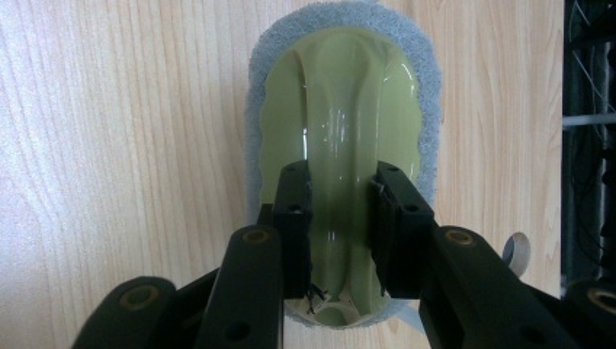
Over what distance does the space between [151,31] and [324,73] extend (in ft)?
0.396

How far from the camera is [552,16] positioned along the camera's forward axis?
0.332 meters

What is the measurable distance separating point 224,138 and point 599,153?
7.118ft

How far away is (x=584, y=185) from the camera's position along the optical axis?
1.616 metres

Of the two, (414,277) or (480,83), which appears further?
(480,83)

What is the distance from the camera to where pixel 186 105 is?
175 mm

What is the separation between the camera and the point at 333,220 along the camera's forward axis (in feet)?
0.307

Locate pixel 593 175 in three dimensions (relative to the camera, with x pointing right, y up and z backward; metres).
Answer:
(1.503, -0.006, -1.648)

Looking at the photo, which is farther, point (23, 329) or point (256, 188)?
point (23, 329)

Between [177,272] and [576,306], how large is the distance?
17.5 centimetres

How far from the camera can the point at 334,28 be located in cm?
9.7

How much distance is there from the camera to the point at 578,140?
156.7 cm

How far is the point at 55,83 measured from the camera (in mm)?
147

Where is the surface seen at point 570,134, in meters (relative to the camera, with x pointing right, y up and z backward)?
(1.282, 0.193, -1.529)

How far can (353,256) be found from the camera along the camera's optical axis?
9.3 cm

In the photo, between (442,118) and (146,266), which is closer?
(146,266)

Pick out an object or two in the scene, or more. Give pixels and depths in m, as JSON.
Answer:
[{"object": "grey fuzzy underside", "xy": [430, 106], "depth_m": 0.123}]

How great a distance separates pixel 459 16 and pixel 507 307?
0.284m
